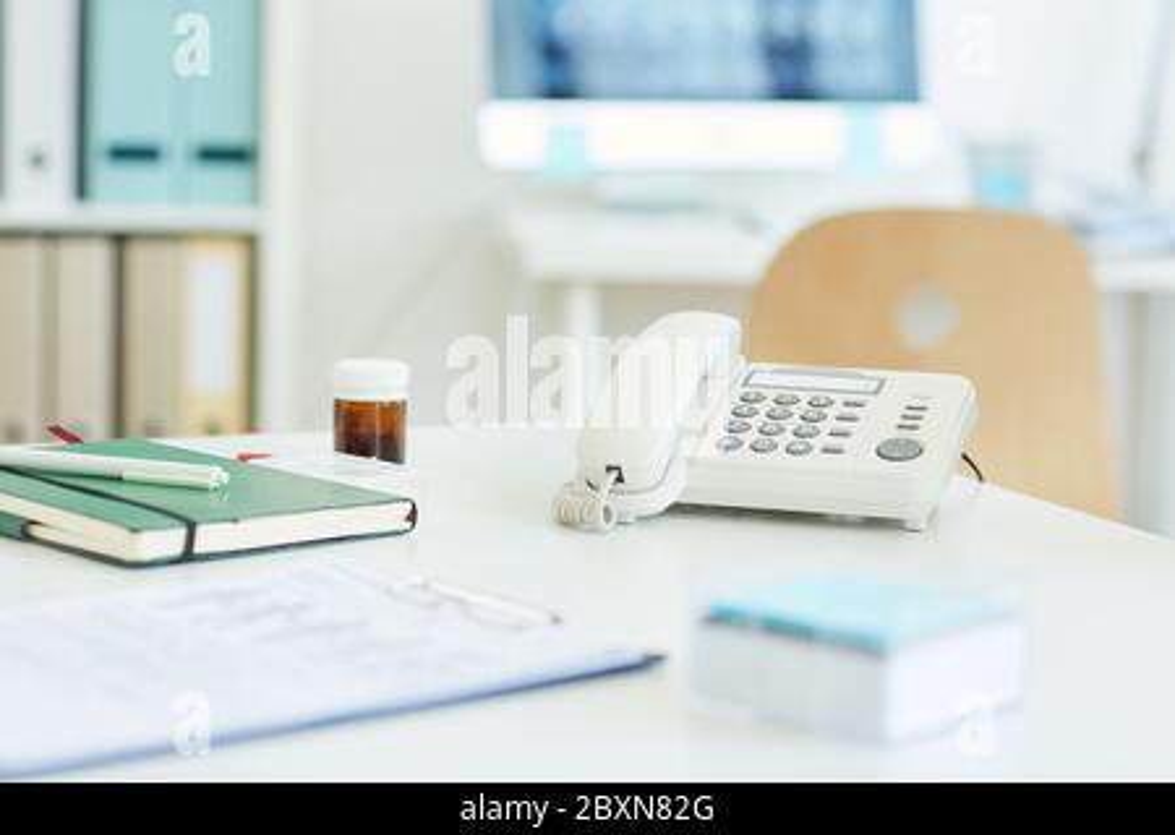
What's the straight distance from the white pill bottle cap near x=372, y=379 over to the amber pill bottle near x=372, y=408? Reply in plain English. Around 0.04 metres.
What's the distance between the spot at pixel x=113, y=520 and the spot at pixel x=797, y=465? Reply in plain English. My estimate is 0.42 metres.
Which one is closer to the lens, the amber pill bottle near x=372, y=408 or the spot at pixel x=497, y=661, in this image? Reply in plain English. The spot at pixel x=497, y=661 is closer.
quick q: the spot at pixel x=797, y=465 under 3.6 metres from the cam? Reply YES or NO. YES
Looking at this photo, what's the depth of the white pill bottle cap near x=372, y=379? Reply in plain English. 1.86 metres or so.
what is distance of the spot at pixel x=113, y=520 to the camera
Reply in plain English. Looks like 1.59 metres.
How far away from the viewer does the spot at pixel x=930, y=426 sit? Reply in plain English. About 1.78 metres from the camera.
Give me the direct distance from the spot at pixel x=930, y=426 to the spot at pixel x=497, y=661. Reply in plain English. About 0.48 metres apart.
